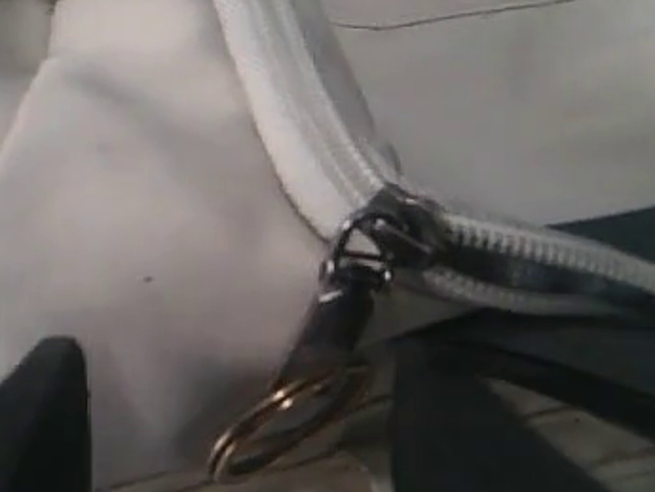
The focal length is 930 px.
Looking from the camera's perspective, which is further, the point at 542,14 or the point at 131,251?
the point at 542,14

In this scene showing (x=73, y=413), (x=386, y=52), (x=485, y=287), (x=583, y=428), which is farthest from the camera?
(x=386, y=52)

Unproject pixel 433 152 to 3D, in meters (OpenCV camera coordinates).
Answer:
(0.038, -0.034, 0.342)

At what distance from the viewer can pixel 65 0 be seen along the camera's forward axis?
169 mm

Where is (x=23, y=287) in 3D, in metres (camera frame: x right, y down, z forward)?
(-0.045, 0.006, 0.138)

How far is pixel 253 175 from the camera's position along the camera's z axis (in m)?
0.148

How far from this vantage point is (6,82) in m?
0.157

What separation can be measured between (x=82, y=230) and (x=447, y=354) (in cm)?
5.9

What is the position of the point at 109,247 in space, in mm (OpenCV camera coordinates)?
(-33, 0, 140)

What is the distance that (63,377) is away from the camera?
10.2 centimetres

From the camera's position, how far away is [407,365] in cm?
11.1

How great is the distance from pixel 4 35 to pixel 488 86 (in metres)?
0.237

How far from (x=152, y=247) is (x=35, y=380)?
0.044 m

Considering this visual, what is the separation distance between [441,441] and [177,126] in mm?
73

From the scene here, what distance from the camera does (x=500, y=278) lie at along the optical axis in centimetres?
12.9

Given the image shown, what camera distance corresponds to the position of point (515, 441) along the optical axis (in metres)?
0.094

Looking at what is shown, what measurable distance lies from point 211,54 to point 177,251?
3.5 centimetres

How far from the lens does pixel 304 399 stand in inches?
5.73

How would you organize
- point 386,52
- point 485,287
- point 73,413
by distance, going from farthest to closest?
point 386,52, point 485,287, point 73,413

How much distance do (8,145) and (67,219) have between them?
0.65 inches

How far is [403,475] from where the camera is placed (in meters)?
0.115

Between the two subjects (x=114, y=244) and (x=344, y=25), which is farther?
(x=344, y=25)

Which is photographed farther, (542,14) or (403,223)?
(542,14)
